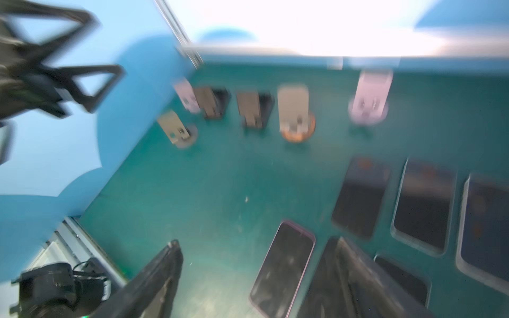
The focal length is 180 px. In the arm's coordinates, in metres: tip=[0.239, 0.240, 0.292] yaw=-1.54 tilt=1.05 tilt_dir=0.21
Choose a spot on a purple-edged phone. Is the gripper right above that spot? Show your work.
Purple-edged phone: pixel (273, 294)
Spot straight below the gripper: (300, 258)
Gap right in the image ~ -0.055 m
Gap up in the image ~ -0.049 m
Image right, in the arm's axes = (cos(yaw), sin(yaw)) = (cos(-1.54), sin(-1.54)) = (0.031, -1.000)
Image up, in the arm's axes = (-sin(yaw), cos(yaw)) = (1.000, 0.031)
Move = gap right * image right + gap up * image up = -0.055 * (0.031, -1.000) + (-0.049) * (1.000, 0.031) = (-0.051, 0.053) m
Goal = tip + move = (0.239, 0.240) + (-0.051, 0.053) = (0.188, 0.293) m
Length of the move = sqrt((-0.051)**2 + 0.053**2) = 0.074 m
Lined up (within 0.02 m)? 0.074 >= 0.02, so no
